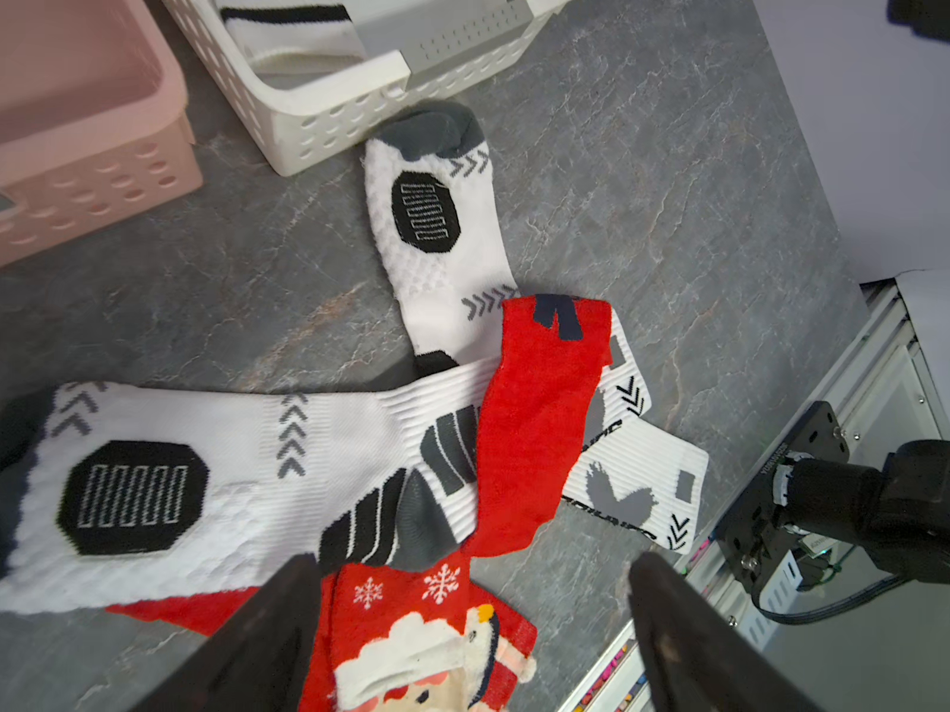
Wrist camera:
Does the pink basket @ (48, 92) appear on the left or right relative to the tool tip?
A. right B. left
B
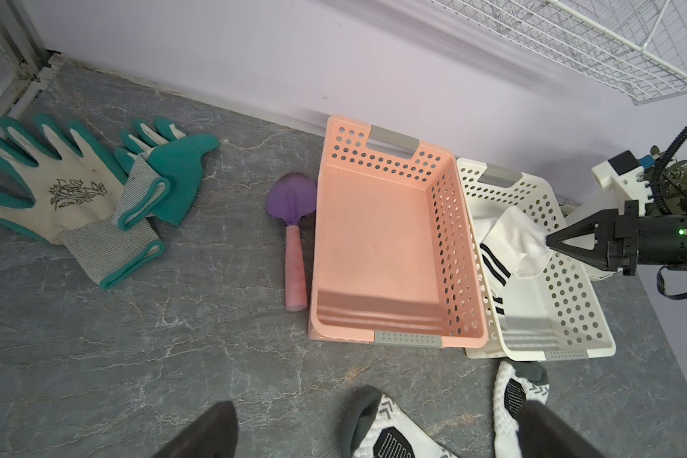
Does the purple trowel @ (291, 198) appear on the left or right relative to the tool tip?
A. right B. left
B
